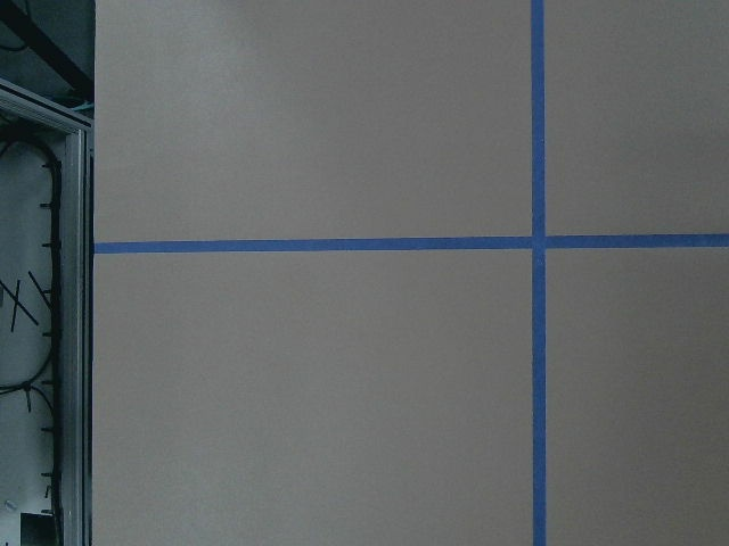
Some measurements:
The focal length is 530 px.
**Of the two, point column 645, row 246 and point column 119, row 58, which one is farther back?**
point column 119, row 58

**Of the two, point column 196, row 220 and point column 670, row 290, which one is farther back?**
point column 196, row 220

**What's the camera's distance to point column 670, row 160?**
40 centimeters

**Depth estimate for point column 571, row 465, please.**
41 centimeters

**Could you check if point column 308, row 273 is closer to the camera than 20 centimeters? Answer yes or no.**
no

